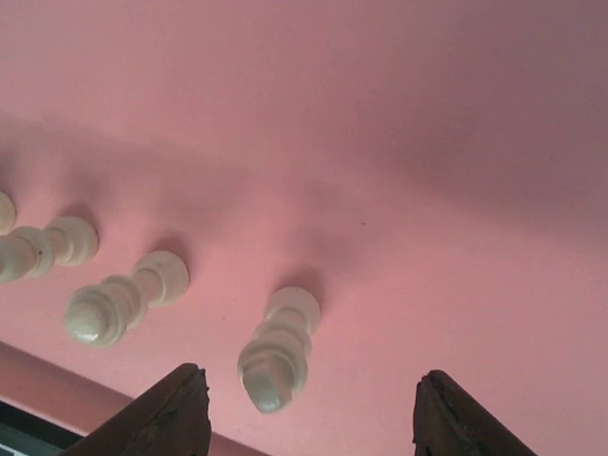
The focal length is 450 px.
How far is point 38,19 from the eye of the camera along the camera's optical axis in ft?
0.477

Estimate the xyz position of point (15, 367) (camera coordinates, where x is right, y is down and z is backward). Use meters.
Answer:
(-0.103, 0.050, -0.160)

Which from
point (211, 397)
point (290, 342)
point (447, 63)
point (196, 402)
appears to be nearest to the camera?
point (196, 402)

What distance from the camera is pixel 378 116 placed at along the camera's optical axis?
0.451ft

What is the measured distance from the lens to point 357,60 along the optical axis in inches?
5.35

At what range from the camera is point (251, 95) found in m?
0.141

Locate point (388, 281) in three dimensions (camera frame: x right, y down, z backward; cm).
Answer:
(2.7, 1.7, -14.5)

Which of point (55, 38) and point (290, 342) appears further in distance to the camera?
point (55, 38)

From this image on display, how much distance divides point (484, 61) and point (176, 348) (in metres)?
0.135

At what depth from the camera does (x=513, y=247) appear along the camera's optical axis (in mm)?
139

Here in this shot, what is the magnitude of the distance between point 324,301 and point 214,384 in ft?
0.162

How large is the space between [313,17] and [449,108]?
49 mm

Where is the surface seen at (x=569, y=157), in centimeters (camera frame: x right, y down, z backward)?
(7.9, -2.1, -13.3)

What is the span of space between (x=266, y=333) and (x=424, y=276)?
0.057 m

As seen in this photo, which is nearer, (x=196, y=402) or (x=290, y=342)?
(x=196, y=402)

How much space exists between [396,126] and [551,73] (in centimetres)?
4.7

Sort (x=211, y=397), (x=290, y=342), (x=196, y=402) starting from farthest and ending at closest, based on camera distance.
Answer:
(x=211, y=397) > (x=290, y=342) > (x=196, y=402)

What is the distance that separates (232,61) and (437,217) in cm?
8.0

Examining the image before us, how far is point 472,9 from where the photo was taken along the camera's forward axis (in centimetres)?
13.0

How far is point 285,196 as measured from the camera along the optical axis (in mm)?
144

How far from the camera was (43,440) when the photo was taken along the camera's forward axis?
15.3 cm

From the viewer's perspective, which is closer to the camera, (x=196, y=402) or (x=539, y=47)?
(x=196, y=402)

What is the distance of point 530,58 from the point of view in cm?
13.0
